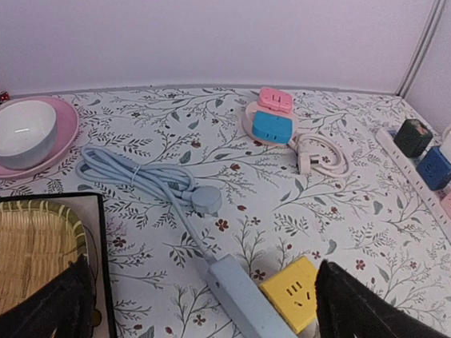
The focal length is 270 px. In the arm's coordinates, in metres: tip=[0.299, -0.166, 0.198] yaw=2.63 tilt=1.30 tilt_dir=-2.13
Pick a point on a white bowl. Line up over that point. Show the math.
White bowl: at (21, 130)
Where the gripper would land: below the picture
Error right in the picture ~ -0.263 m
Error up in the picture ~ 0.247 m
Picture right, in the arm's axes = (cos(yaw), sin(yaw)) = (cos(2.63), sin(2.63)) = (-0.872, 0.490)
Picture up, in the arm's axes = (-sin(yaw), cos(yaw)) = (-0.490, -0.872)
Move = error right * picture right + error up * picture up = -0.263 * (-0.872, 0.490) + 0.247 * (-0.490, -0.872) = (0.108, -0.344) m
Goal = tip + move = (0.299, -0.166) + (0.108, -0.344) = (0.407, -0.510) m
Length of the move = sqrt(0.108**2 + (-0.344)**2) = 0.361 m
Lined up already (within 0.02 m)? 0.361 >= 0.02, so no
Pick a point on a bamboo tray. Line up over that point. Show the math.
Bamboo tray: at (5, 258)
Where the gripper would land: below the picture
Error right in the picture ~ -0.198 m
Error up in the picture ~ 0.053 m
Picture right, in the arm's axes = (cos(yaw), sin(yaw)) = (cos(2.63), sin(2.63)) = (-0.872, 0.490)
Picture up, in the arm's axes = (-sin(yaw), cos(yaw)) = (-0.490, -0.872)
Move = error right * picture right + error up * picture up = -0.198 * (-0.872, 0.490) + 0.053 * (-0.490, -0.872) = (0.147, -0.143) m
Goal = tip + move = (0.299, -0.166) + (0.147, -0.143) = (0.446, -0.309) m
Length of the move = sqrt(0.147**2 + (-0.143)**2) = 0.205 m
Lined up already (within 0.02 m)? 0.205 >= 0.02, so no
